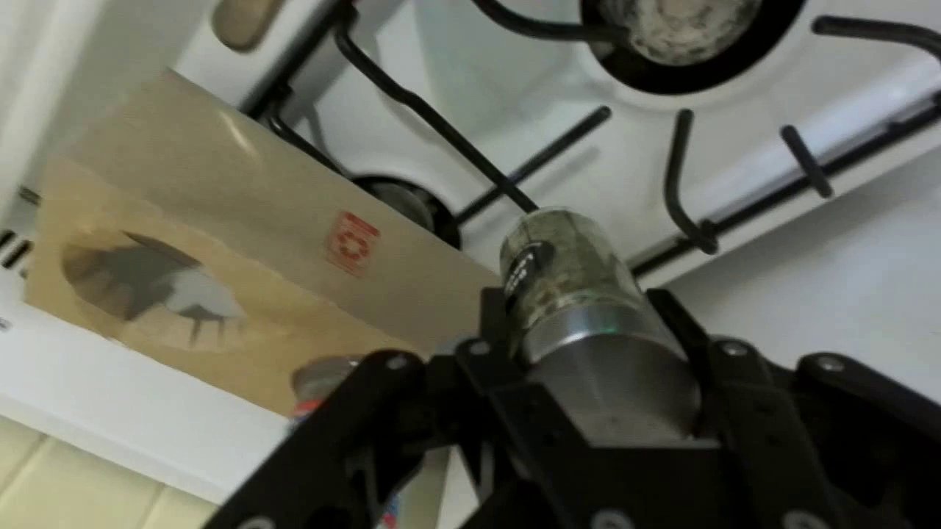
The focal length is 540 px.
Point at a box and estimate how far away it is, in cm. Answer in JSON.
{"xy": [271, 234], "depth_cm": 22.7}
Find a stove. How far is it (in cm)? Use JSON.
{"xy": [632, 162], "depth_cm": 30.8}
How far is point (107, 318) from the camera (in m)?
0.252
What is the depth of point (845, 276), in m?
0.325
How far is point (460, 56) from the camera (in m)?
0.281
